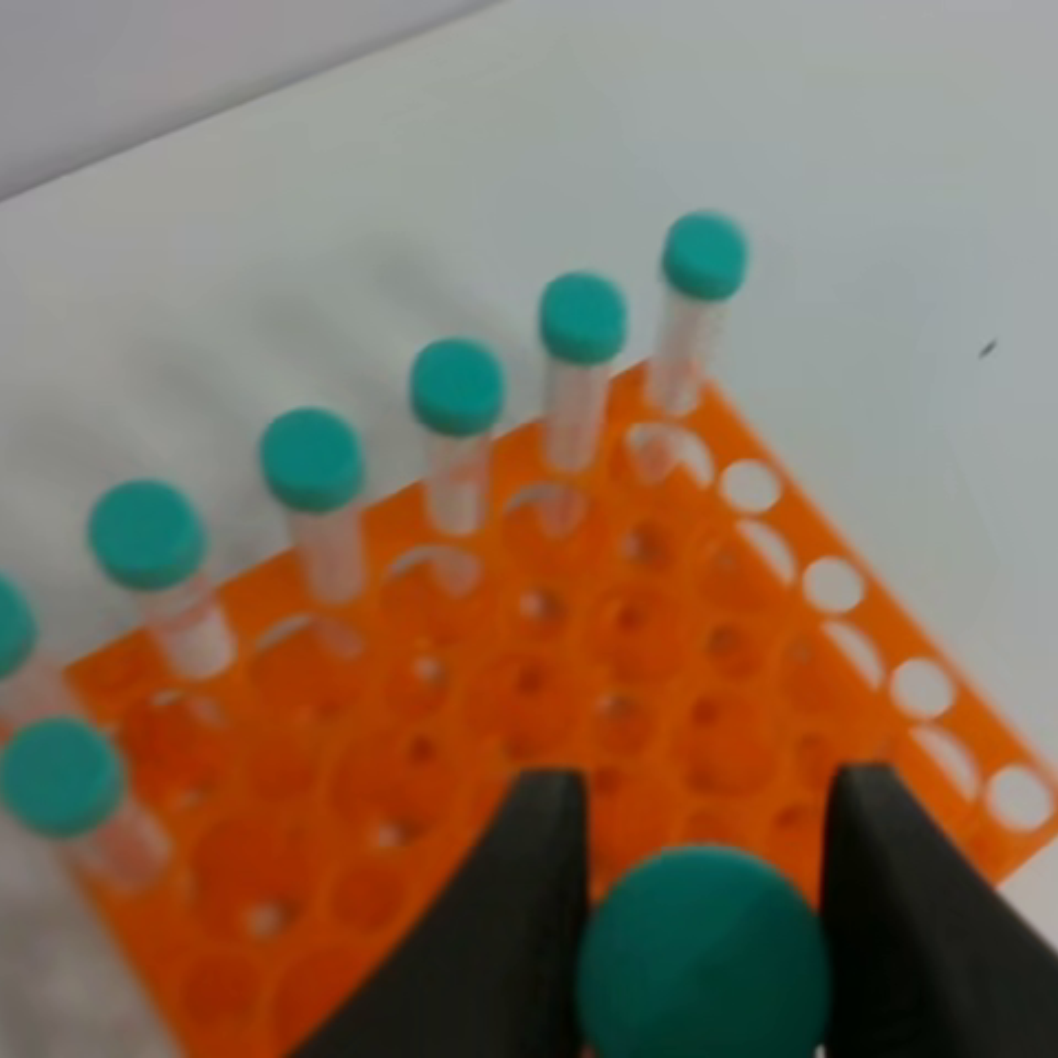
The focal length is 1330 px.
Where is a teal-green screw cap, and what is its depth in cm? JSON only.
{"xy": [144, 527], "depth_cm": 26.6}
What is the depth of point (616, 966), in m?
0.10
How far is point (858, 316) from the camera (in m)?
0.47
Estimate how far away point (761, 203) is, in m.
0.49
